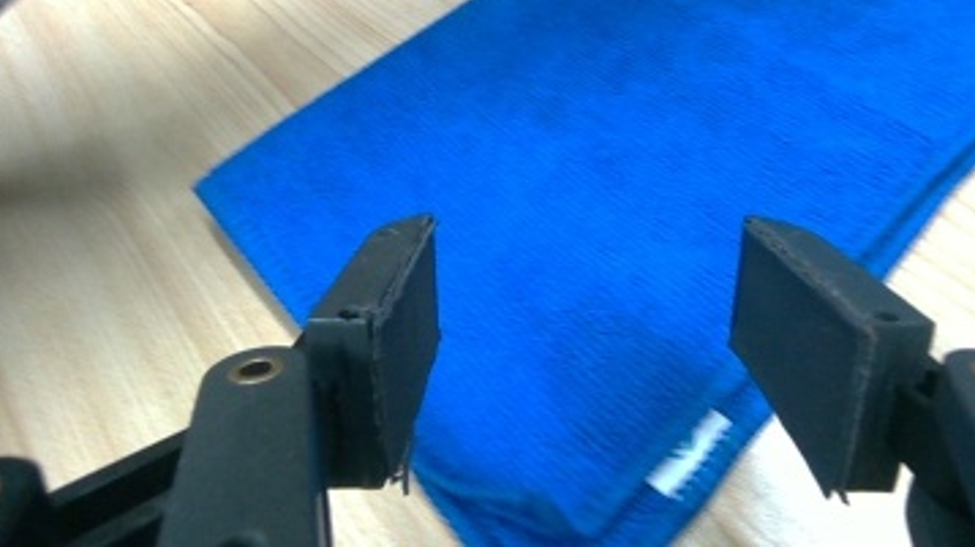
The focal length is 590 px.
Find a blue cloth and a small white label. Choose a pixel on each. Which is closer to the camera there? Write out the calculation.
Blue cloth: at (763, 53), depth: about 17.9 cm
Small white label: at (679, 466), depth: about 12.2 cm
Depths: 12.2 < 17.9
Closer to the camera: small white label
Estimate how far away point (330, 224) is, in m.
0.166
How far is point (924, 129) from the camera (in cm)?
15.7
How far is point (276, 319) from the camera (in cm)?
15.9
